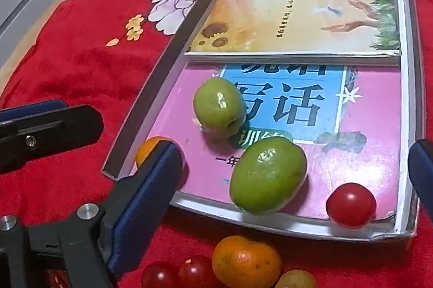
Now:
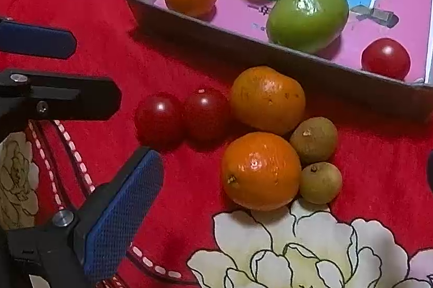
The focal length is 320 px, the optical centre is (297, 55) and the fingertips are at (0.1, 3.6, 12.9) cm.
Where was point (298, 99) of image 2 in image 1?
[270, 264]
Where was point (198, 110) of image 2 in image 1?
[190, 278]
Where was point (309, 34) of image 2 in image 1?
[271, 198]
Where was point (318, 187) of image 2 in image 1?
out of view
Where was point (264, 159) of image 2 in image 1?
out of view
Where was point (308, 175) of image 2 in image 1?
out of view
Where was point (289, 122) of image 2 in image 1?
[267, 283]
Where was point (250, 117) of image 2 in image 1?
[232, 283]
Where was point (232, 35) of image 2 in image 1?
[204, 208]
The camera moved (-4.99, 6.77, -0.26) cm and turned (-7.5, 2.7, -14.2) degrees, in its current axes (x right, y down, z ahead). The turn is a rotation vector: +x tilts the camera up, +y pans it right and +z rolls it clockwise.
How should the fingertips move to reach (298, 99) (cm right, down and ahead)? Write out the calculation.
In image 1: (270, 264)
Lens distortion: too large to triangulate
Estimated depth ≈ 17.0 cm
Right of the camera = (x - centre x) × depth / focal length = (298 - 297) × 17.0 / 320 = 0.1 cm
Down from the camera = (y - centre y) × depth / focal length = (99 - 55) × 17.0 / 320 = 2.3 cm
Offset = (right, down, depth) - fingertips = (0.1, 2.3, 17.0) - (0.1, 3.6, 12.9) = (0.0, -1.3, 4.1) cm
Between the fingers? no
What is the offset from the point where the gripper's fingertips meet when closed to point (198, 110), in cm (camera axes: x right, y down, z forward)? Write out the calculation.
In image 1: (190, 278)
Lens distortion: too large to triangulate
Estimated depth ≈ 17.2 cm
Right of the camera ≈ -5.6 cm
Down from the camera ≈ 3.1 cm
Offset = (right, down, depth) - fingertips = (-5.6, 3.1, 17.2) - (0.1, 3.6, 12.9) = (-5.7, -0.5, 4.3) cm
Between the fingers? no
